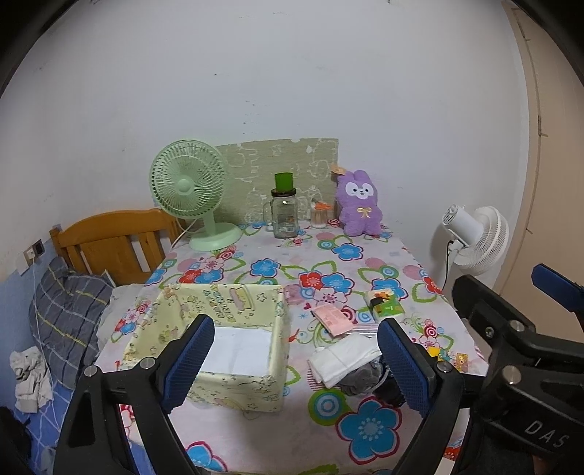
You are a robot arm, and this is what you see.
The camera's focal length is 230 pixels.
How far does the camera sit from the folded white cloth at 343,360? Answer in a sentence.
The depth is 10.1 in.

How do the white floor fan at 475,238 and the yellow fabric box at 219,322 compare, which is closer to the camera? Answer in a sentence.
The yellow fabric box is the nearer one.

The wooden bed headboard at 113,241 is how far from the camera? Tell me briefly.
Depth: 29.3 in.

depth from camera for the purple plush rabbit at 360,208
Tell me briefly.
Roughly 24.8 in from the viewpoint.

Estimate the real-world distance between the white floor fan at 475,238 and the folded white cloth at 343,360. Answer in a sentence.
It's about 28.2 in.

Is the gap between the camera and the green desk fan at 190,194 smaller than 40 in? Yes or no?
Yes

